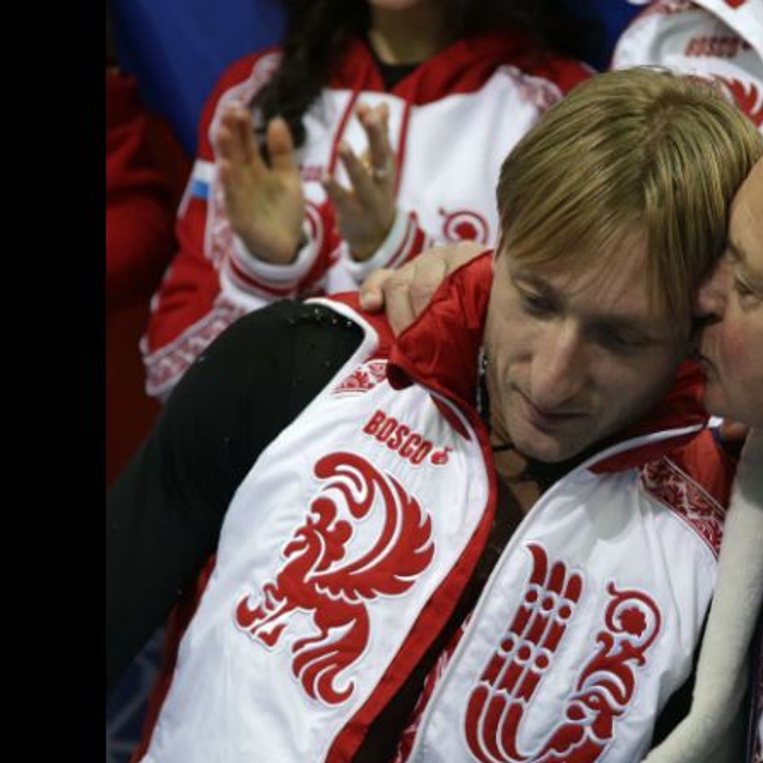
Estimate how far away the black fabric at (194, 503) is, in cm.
655.6
